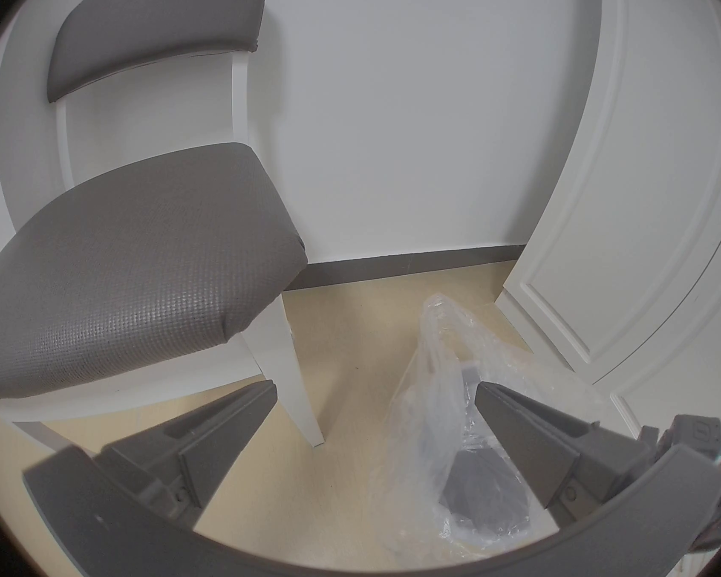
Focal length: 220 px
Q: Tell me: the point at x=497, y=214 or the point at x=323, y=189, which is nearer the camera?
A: point at x=323, y=189
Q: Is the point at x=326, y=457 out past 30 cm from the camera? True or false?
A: true
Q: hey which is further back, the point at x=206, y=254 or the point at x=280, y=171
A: point at x=280, y=171
